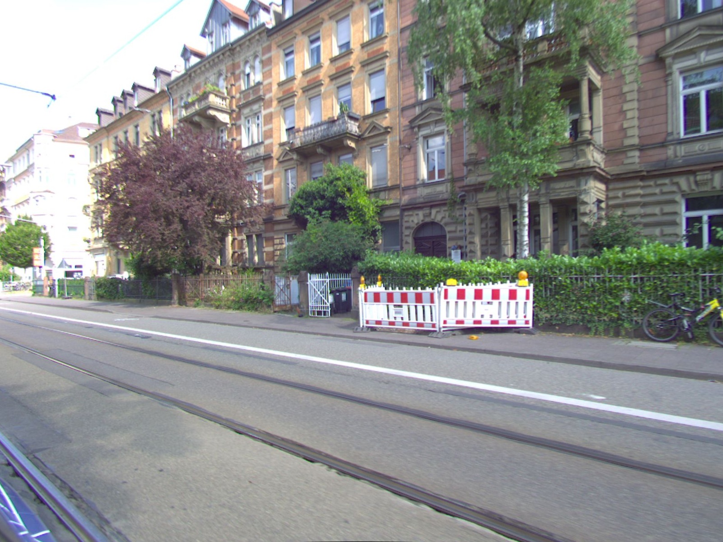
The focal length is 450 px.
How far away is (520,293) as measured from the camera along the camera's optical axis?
10.3 m

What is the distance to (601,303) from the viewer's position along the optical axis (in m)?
9.67

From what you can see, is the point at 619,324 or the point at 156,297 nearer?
the point at 619,324

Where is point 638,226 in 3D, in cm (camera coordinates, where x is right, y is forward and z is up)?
(821, 1334, 128)

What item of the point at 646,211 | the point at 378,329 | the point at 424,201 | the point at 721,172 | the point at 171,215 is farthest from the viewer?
the point at 171,215

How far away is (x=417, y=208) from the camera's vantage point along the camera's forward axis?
779 inches

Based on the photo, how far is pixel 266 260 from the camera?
2711cm

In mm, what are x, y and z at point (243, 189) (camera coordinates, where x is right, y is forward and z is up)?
(-5663, 21580, 3777)

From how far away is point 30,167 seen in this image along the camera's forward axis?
202ft

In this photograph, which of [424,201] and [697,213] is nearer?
[697,213]

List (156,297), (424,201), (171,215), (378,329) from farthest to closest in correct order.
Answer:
(156,297) → (171,215) → (424,201) → (378,329)

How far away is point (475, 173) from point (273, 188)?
46.4ft

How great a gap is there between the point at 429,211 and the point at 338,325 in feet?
27.3

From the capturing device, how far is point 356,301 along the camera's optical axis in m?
14.0

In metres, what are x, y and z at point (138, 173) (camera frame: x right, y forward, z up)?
(-10.99, 22.27, 4.69)

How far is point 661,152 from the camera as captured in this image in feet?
45.5

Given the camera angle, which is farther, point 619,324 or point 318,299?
point 318,299

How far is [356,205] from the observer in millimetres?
20212

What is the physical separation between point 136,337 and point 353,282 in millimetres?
8094

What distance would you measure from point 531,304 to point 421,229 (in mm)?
10540

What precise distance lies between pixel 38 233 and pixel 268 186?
140 ft

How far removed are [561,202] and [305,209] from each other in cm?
1144

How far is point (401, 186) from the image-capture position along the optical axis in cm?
2030
